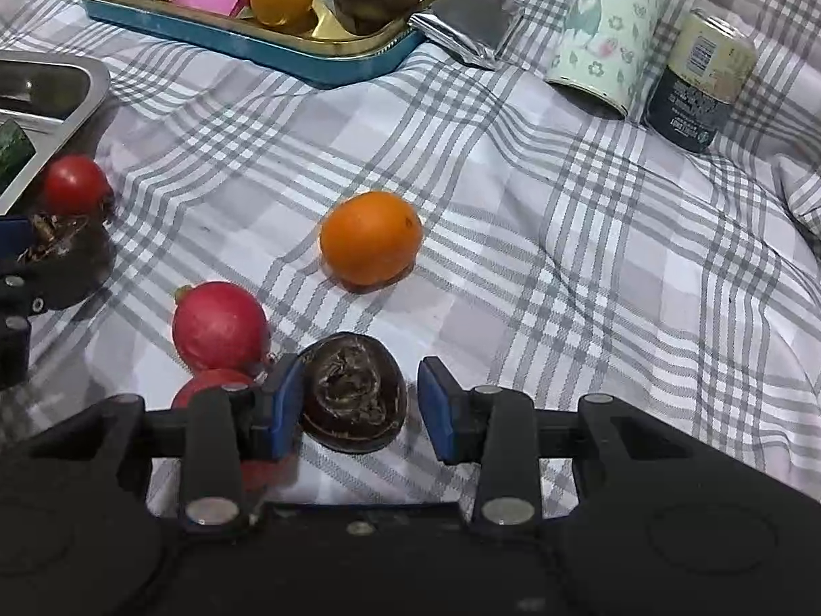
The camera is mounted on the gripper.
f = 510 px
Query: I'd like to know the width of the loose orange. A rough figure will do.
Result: about 4 cm
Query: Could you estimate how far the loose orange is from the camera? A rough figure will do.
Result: about 19 cm
